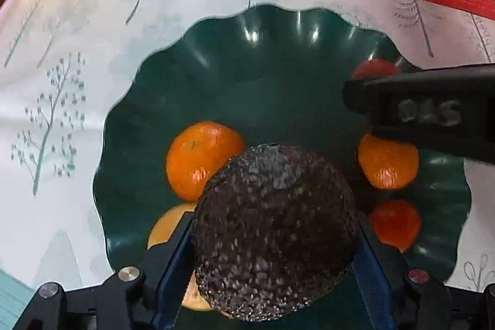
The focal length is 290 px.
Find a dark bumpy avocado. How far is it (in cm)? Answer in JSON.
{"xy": [275, 215], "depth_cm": 7.8}
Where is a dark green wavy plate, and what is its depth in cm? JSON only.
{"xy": [265, 72], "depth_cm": 20.3}
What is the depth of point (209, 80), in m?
0.20
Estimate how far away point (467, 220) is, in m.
0.18
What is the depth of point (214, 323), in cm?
14.1
